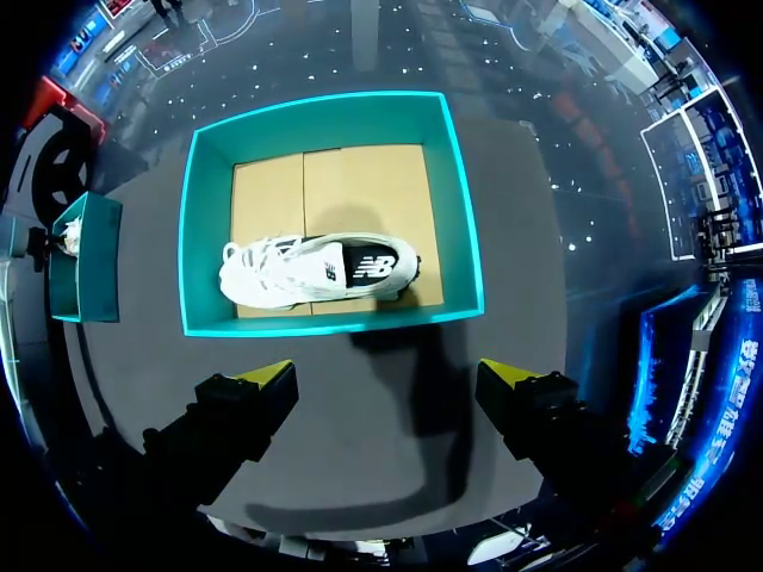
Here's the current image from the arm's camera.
Could a parallel gripper set to 44 mm close around the shoe? Yes or no?
no
If I'm looking through this camera, how far away is the black insole (millimeters)?
352
Report the depth value at the shoe. Use millimeters.
299
How far would I have to move to get from the black insole at (x=370, y=265) to the shoe at (x=281, y=273) in a straight line (millimeters)?
121
